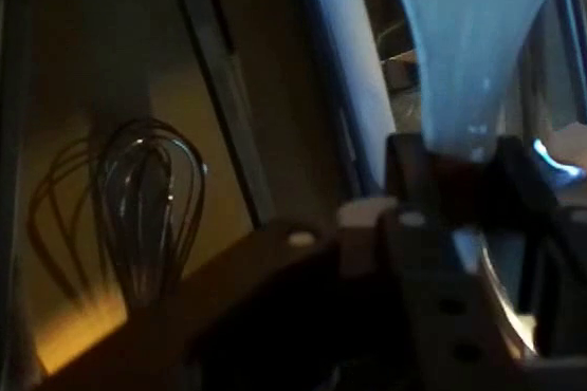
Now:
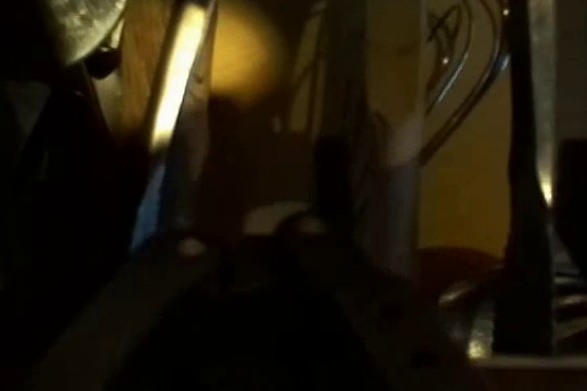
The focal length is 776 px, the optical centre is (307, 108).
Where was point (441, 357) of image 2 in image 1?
on the gripper
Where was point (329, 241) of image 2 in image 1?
on the gripper
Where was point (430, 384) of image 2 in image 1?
on the gripper
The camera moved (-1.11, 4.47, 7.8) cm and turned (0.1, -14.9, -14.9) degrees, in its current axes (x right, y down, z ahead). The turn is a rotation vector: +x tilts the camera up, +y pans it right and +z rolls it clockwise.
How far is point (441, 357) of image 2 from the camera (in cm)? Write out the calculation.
Match in image 1: it moves with the camera, so can't triangulate
Depth by eye ≈ 8.8 cm
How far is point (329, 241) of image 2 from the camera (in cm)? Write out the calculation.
Match in image 1: it moves with the camera, so can't triangulate
Depth by eye ≈ 12.1 cm
